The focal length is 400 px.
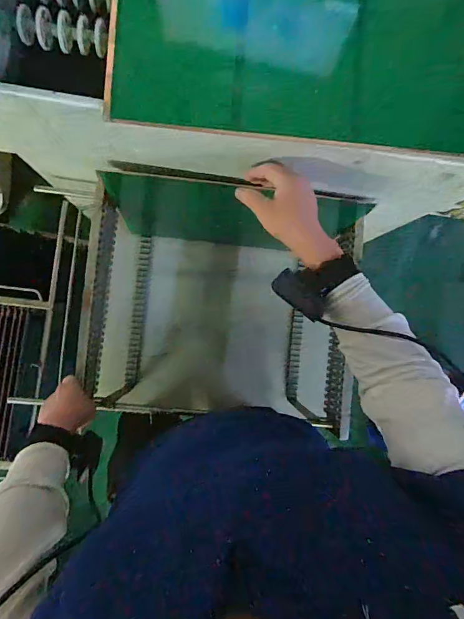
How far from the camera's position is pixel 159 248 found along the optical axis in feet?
3.15

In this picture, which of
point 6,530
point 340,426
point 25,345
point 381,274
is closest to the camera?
point 6,530

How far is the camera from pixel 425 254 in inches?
51.35

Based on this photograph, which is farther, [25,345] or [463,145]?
[25,345]

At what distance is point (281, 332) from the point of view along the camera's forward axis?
982 millimetres

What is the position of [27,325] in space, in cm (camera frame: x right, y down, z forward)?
(-46.9, 3.6, 90.8)

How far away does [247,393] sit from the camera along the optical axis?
95.6 centimetres

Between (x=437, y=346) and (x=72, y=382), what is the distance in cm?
114.8

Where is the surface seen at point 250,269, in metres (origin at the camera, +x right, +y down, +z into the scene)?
(0.046, -0.100, 0.985)

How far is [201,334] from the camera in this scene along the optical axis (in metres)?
0.98

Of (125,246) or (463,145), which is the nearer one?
(463,145)

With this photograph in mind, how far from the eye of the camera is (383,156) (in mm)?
510

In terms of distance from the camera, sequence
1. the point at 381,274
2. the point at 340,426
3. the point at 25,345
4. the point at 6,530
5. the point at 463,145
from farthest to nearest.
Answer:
the point at 381,274 > the point at 25,345 > the point at 340,426 > the point at 463,145 > the point at 6,530

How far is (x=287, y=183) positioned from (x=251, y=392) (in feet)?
1.90

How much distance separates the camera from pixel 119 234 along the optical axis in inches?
35.69

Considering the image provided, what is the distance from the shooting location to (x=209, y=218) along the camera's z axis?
969mm

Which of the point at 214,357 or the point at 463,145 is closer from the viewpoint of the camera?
the point at 463,145

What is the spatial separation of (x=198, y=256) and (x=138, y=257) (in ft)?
0.47

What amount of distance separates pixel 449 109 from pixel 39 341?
900 millimetres

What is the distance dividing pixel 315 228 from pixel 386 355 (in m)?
0.17

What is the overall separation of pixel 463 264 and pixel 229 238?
0.73 m

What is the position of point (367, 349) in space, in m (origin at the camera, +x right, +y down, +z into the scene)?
(0.157, 0.046, 0.462)

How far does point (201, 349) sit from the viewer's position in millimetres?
974
